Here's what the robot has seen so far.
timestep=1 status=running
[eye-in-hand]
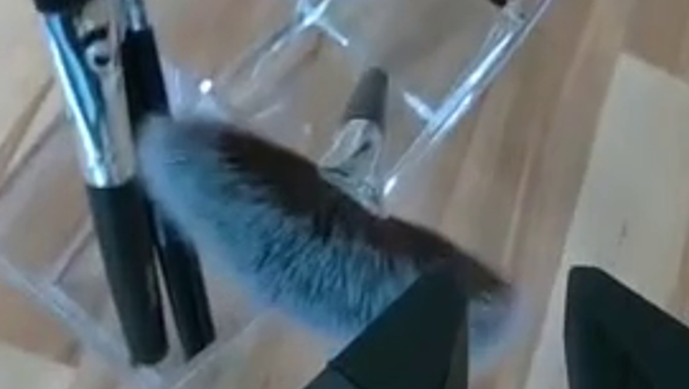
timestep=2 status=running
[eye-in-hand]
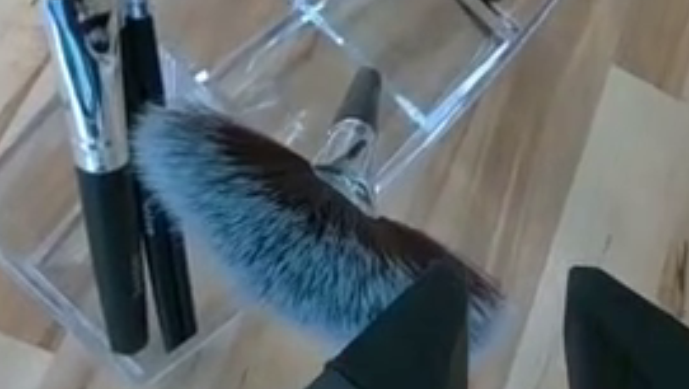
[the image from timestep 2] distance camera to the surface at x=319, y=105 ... 28.3 cm
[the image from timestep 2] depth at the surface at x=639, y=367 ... 7.4 cm
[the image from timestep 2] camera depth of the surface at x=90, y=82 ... 17.8 cm
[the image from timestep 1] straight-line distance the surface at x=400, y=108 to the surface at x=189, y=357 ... 10.7 cm
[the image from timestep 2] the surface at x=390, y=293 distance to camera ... 14.0 cm
